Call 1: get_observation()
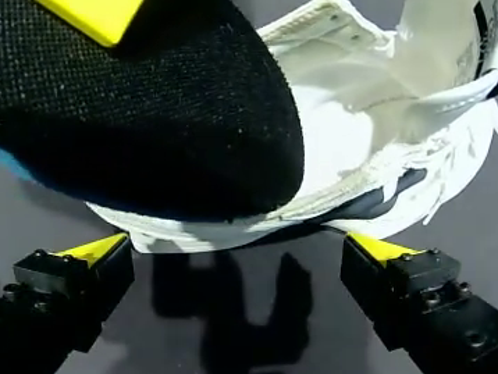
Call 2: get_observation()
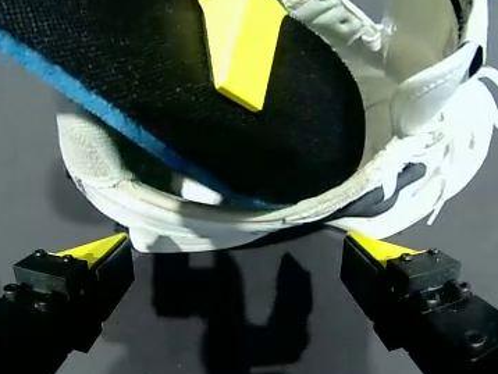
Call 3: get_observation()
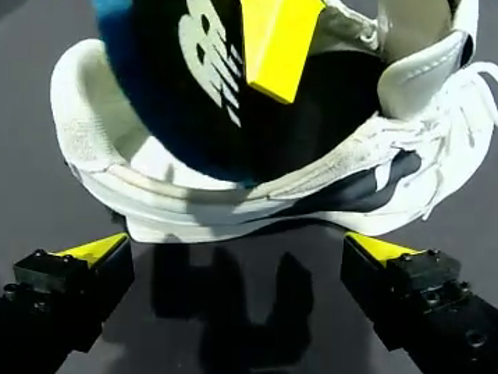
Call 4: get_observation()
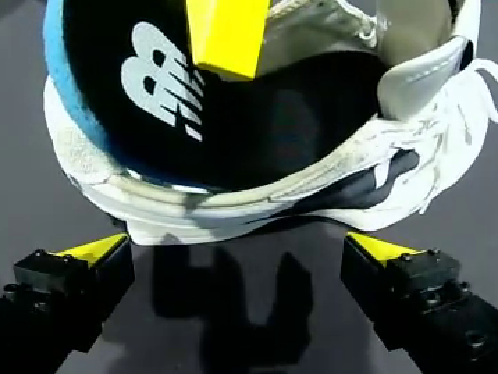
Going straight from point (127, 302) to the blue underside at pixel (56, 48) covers 17 cm.
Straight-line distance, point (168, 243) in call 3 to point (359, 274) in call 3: 12 cm.
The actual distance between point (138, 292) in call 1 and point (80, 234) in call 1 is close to 6 cm.
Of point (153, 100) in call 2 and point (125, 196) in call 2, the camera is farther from point (125, 196) in call 2.
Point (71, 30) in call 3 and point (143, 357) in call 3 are 29 cm apart.
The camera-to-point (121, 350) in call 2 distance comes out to 16 cm.
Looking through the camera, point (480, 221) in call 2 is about 21 cm away.
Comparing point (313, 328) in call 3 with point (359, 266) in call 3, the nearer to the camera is point (359, 266) in call 3.
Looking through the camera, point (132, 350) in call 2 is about 16 cm away.
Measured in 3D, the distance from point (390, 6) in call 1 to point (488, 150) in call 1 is 19 cm.
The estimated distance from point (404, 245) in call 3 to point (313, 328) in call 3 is 9 cm.
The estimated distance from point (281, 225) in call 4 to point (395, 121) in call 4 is 11 cm.
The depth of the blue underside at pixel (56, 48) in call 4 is 4 cm.
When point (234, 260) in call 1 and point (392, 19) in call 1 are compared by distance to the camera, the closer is point (234, 260) in call 1.
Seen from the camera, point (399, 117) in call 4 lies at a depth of 9 cm.
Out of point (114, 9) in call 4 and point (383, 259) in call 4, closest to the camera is point (114, 9) in call 4.
